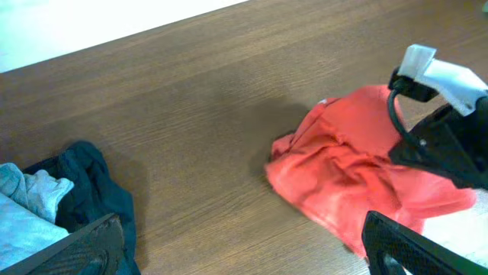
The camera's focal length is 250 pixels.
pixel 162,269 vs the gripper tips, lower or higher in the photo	lower
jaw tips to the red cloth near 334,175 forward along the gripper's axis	26.0 cm
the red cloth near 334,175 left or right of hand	right
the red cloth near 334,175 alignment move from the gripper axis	right 14.4 cm; down 15.6 cm
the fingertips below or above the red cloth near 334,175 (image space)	below
